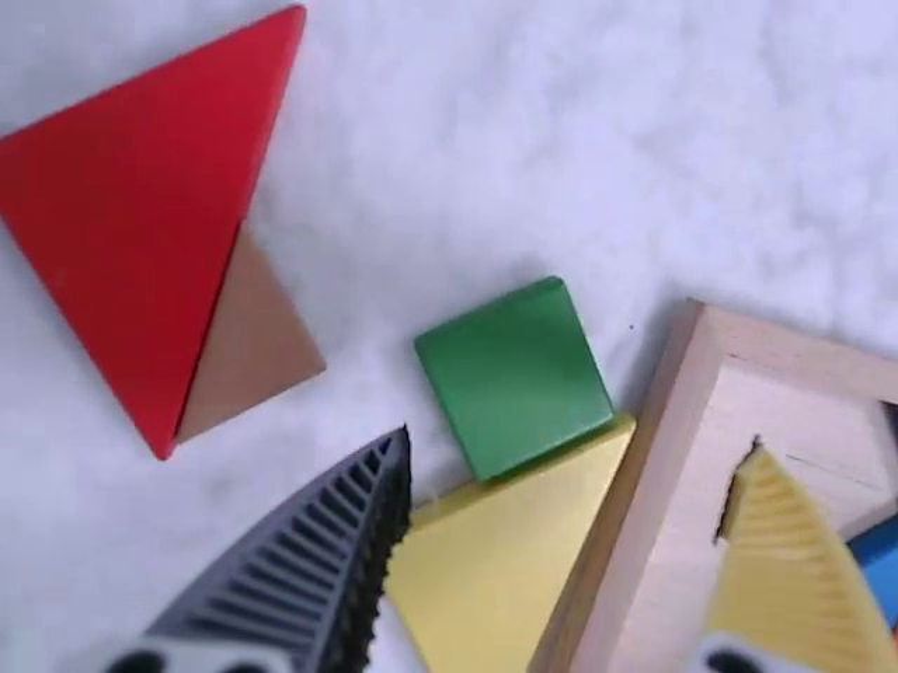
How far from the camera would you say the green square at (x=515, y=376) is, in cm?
13.7 centimetres
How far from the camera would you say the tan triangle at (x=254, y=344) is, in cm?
12.8 centimetres
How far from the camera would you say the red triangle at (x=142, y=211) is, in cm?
11.9 centimetres
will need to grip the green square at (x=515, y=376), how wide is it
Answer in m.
0.034 metres
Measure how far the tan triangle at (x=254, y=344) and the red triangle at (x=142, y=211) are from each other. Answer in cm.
3.2 centimetres
